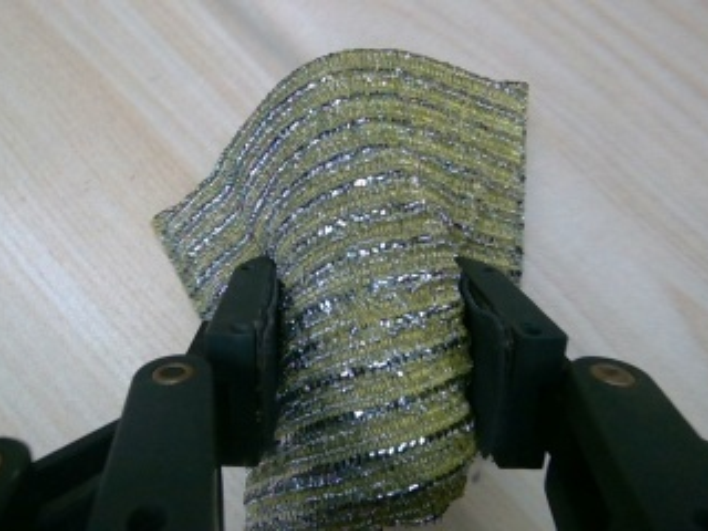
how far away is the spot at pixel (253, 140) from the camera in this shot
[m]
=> Approximately 0.107 metres.
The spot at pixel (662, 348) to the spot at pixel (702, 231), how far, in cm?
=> Approximately 3.5 centimetres.
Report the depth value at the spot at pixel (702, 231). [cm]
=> Approximately 14.0 centimetres.
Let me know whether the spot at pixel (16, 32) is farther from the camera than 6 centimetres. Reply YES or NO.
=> YES.
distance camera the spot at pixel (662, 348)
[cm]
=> Approximately 13.4 centimetres.
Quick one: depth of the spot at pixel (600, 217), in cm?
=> Approximately 13.9 centimetres.
